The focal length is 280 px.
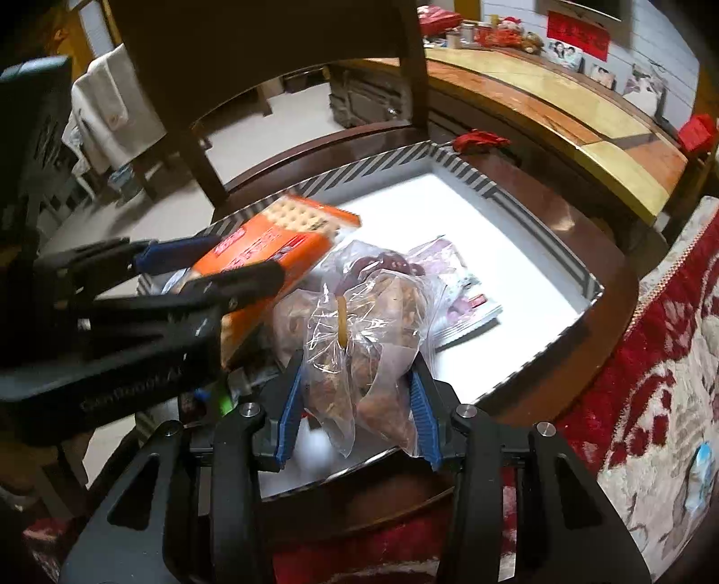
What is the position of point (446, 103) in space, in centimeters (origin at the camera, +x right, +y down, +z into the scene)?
(21.4, -44.9, 51.4)

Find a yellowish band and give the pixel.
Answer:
(342, 324)

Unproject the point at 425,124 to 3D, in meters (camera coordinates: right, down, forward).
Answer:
(0.106, -0.257, 0.354)

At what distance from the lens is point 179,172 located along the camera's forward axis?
1.31 m

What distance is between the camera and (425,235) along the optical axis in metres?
0.23

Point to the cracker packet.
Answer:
[269, 251]

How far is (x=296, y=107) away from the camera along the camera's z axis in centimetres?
157.8

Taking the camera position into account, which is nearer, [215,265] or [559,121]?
[215,265]

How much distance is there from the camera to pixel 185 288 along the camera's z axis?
3.45 inches

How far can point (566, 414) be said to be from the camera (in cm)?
14.8

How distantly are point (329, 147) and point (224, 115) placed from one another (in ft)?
7.30

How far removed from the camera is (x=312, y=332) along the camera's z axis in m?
0.11

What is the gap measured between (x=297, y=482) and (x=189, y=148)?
34.2cm

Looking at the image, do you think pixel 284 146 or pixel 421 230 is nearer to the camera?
pixel 421 230

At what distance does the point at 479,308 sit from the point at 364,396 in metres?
0.11

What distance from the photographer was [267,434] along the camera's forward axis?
0.07m

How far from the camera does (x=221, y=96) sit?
23.0 centimetres

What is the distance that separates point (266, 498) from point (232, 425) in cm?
7.2

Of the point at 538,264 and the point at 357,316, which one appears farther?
the point at 538,264

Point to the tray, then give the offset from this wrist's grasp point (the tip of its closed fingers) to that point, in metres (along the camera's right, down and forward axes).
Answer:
(449, 211), offset (0.085, -0.113, 0.109)
